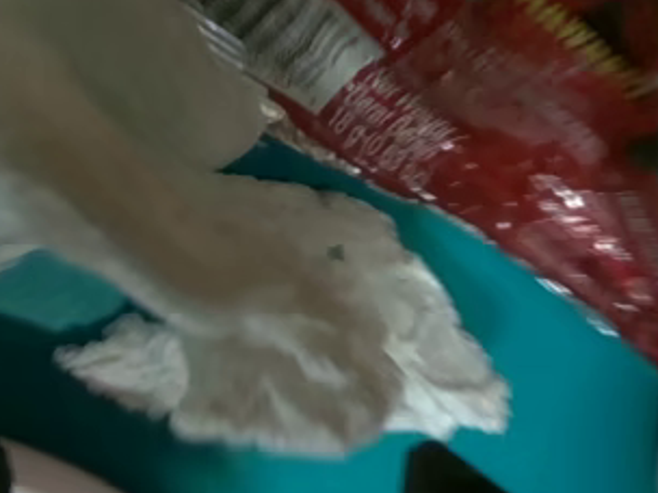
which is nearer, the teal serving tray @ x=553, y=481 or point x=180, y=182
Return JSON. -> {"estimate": "point x=180, y=182"}
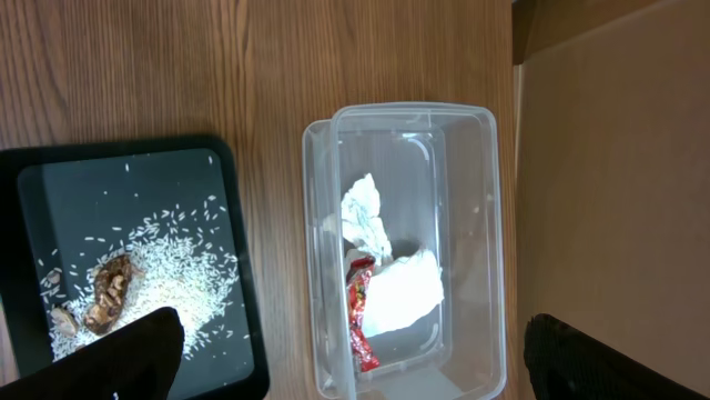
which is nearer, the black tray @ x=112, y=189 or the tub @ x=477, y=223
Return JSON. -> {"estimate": "black tray"}
